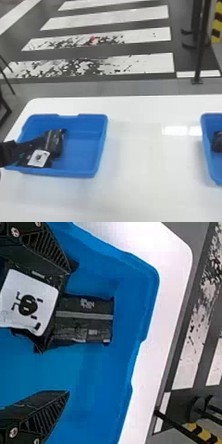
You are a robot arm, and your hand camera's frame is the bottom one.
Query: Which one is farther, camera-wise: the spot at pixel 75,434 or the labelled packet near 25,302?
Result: The spot at pixel 75,434, by depth.
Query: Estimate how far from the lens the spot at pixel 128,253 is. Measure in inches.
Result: Looks like 11.2 in.
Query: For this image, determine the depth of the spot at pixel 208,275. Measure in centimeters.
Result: It's 184.3 cm away.
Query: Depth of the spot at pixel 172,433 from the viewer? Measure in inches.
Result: Depth: 82.0 in.
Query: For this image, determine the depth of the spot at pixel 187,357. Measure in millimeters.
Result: I'd estimate 1945 mm.
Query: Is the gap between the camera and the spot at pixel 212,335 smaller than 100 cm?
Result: no
